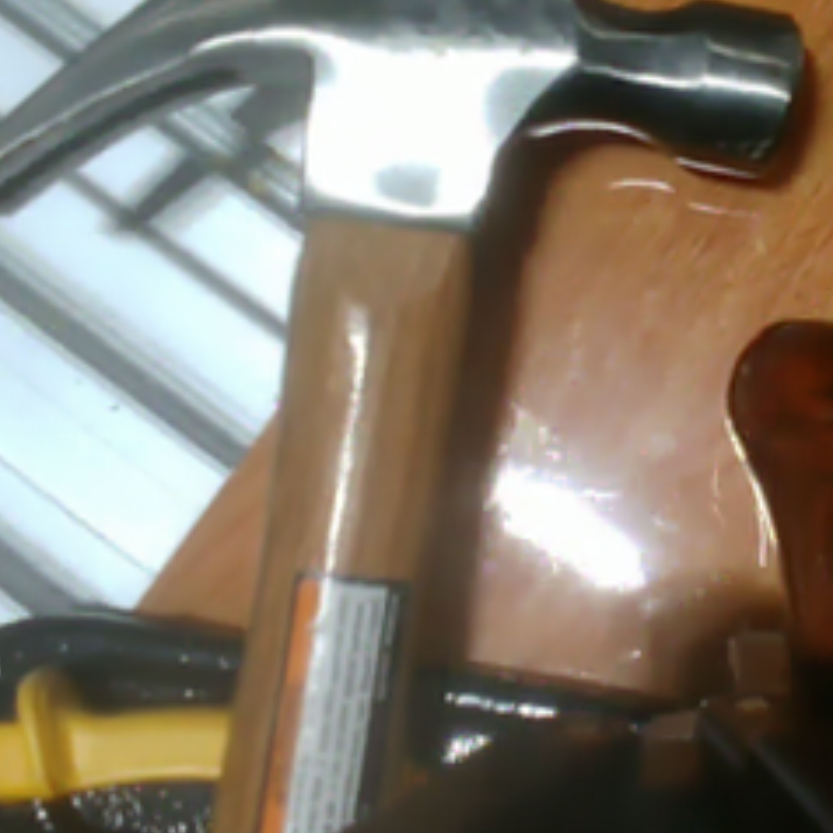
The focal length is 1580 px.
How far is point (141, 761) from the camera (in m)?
0.28
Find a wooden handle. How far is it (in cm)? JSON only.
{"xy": [379, 313], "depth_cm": 26.2}
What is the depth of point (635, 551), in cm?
29.8
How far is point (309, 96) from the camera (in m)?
0.26
